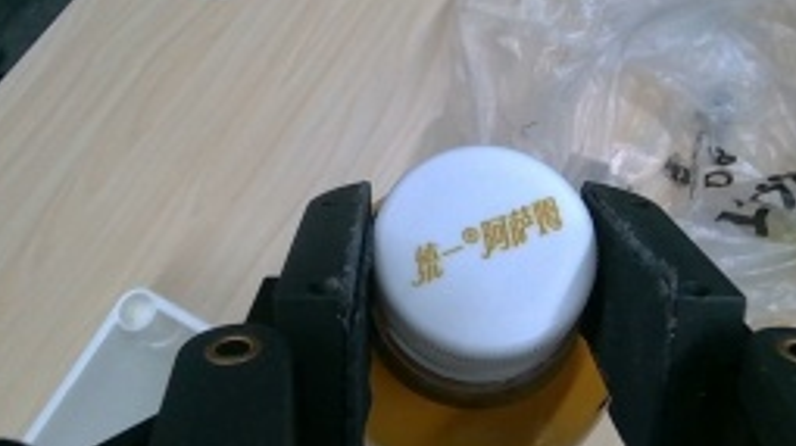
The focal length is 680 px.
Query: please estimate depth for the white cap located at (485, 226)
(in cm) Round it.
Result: 9
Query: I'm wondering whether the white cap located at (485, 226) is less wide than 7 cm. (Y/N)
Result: Y
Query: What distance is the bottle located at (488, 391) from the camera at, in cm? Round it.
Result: 9
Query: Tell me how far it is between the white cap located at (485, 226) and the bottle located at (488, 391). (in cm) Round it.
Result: 2
